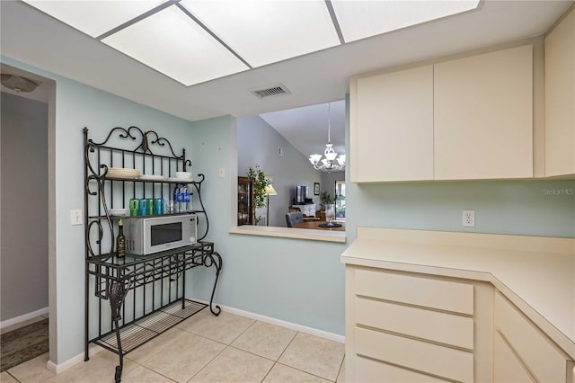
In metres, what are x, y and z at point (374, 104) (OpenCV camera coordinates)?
(0.58, -0.58, 1.66)

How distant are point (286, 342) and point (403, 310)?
3.86 feet

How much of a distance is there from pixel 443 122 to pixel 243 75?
1.35 metres

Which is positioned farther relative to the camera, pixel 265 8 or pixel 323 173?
pixel 323 173

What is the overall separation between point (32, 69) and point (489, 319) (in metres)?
2.97

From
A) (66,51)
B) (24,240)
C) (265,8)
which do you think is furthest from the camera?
(24,240)

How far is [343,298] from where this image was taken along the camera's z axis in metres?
2.06

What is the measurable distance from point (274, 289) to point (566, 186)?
2.21m

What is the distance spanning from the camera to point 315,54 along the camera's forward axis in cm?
149

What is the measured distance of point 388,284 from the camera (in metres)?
1.34

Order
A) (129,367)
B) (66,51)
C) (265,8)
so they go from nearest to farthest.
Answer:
(265,8)
(66,51)
(129,367)

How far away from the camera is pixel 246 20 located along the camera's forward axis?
1230 millimetres

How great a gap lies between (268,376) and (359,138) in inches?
68.8

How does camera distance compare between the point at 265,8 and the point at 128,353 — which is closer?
the point at 265,8

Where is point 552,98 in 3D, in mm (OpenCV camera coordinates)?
(1333, -469, 1246)

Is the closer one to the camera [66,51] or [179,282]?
[66,51]

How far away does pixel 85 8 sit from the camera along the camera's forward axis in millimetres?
1132

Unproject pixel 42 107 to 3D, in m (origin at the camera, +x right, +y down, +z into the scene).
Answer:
(-2.45, -0.84, 2.47)

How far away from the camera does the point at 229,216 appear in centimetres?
262

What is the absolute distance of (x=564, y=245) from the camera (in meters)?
1.45

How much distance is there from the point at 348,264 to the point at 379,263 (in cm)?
18

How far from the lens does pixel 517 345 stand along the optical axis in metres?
0.96

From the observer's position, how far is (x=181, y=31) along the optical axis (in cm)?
131
